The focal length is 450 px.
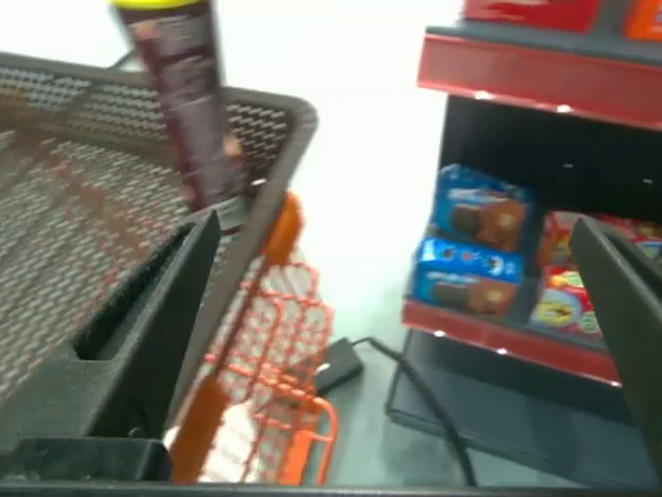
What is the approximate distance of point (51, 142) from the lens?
18.02 inches

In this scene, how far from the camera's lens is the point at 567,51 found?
12.01 inches

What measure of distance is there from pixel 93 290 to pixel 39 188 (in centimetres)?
13.4

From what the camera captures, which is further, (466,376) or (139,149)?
(466,376)

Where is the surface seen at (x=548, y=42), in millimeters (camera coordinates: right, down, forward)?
(154, -146, 310)

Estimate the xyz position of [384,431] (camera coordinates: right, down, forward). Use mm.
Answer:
(108, 367, 894)

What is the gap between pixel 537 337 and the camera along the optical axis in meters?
0.605

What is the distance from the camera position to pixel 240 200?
340 millimetres

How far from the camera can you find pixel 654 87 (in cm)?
29.6

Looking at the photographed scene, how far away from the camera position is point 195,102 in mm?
277

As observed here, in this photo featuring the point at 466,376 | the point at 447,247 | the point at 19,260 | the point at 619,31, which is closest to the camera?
the point at 619,31

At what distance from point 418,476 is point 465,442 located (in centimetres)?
11.4

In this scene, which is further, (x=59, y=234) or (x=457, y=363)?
(x=457, y=363)

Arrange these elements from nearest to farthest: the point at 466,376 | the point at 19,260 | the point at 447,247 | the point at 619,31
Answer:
the point at 619,31 → the point at 19,260 → the point at 447,247 → the point at 466,376

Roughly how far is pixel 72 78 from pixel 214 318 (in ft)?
0.936

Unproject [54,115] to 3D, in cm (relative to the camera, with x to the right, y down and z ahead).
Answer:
(-26.1, -12.6, 44.2)

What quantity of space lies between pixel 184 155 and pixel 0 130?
11.52 inches

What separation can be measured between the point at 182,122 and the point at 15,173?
26.0 centimetres

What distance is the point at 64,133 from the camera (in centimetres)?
45.2

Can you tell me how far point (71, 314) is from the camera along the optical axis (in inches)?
14.00

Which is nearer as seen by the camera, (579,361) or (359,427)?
(579,361)

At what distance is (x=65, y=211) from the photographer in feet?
1.356

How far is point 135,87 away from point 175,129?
0.157m
